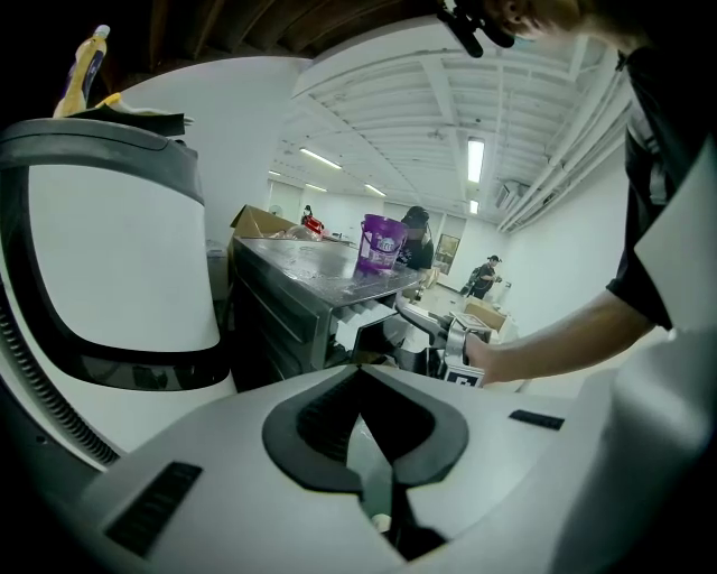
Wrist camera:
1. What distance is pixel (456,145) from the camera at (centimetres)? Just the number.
167.7
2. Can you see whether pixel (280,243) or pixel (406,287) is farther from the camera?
pixel (280,243)
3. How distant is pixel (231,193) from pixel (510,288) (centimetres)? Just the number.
471.6
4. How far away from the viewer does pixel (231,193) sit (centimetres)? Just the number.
107.9
